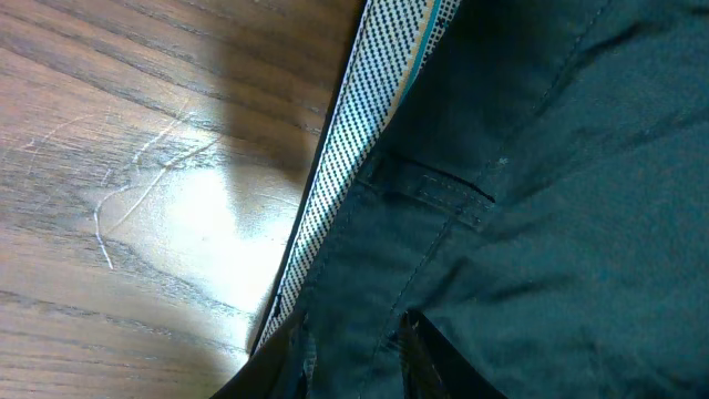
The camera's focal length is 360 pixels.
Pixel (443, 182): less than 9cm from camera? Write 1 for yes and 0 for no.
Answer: 0
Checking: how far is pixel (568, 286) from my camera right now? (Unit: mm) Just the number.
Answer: 158
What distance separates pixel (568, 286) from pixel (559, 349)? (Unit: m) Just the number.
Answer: 0.036
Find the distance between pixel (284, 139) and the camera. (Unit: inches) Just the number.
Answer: 4.6
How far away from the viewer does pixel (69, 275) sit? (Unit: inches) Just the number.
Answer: 4.8
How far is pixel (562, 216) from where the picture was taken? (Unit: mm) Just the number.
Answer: 145
